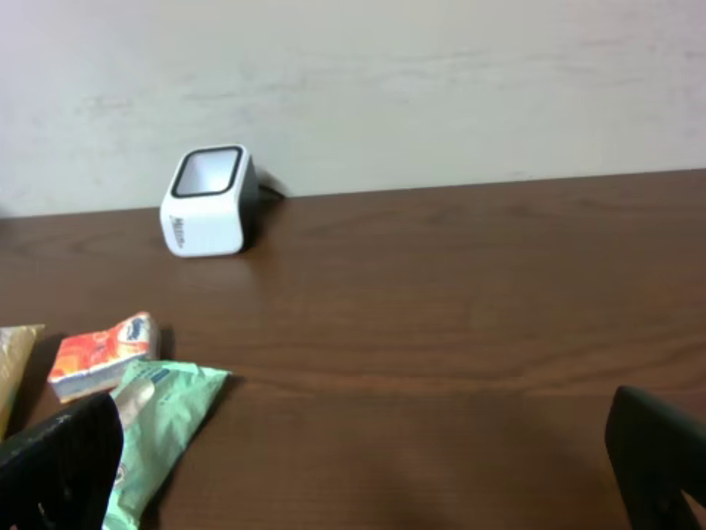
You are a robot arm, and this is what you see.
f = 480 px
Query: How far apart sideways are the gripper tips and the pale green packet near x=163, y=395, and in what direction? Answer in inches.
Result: Roughly 4.9 in left.
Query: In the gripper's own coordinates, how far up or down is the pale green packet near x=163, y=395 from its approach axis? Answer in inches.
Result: It's 5.2 in down.
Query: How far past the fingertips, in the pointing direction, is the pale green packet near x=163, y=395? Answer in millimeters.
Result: The pale green packet near x=163, y=395 is 168 mm ahead.
